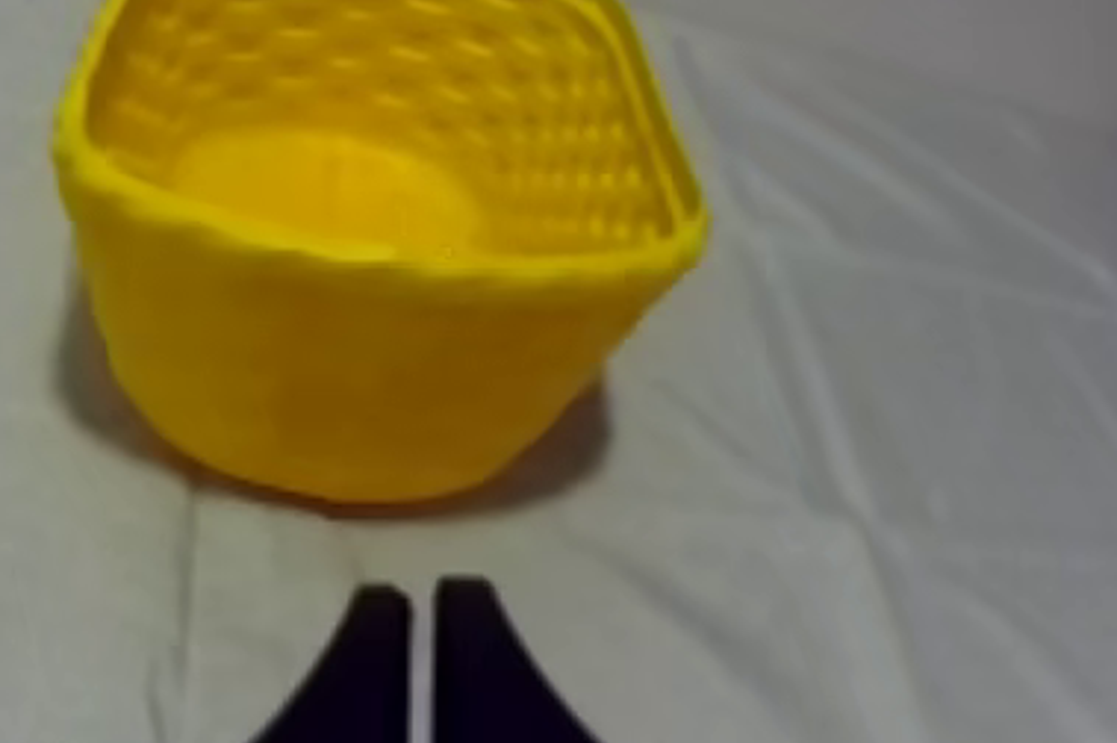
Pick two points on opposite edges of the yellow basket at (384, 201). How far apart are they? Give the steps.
True size ~ 16.2 cm
Edges: (65, 93), (645, 311)
Size in pixels = sqrt((645 - 65)**2 + (311 - 93)**2) = 620 px
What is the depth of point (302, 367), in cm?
28.8
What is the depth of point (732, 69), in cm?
62.5
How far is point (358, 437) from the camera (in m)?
0.311
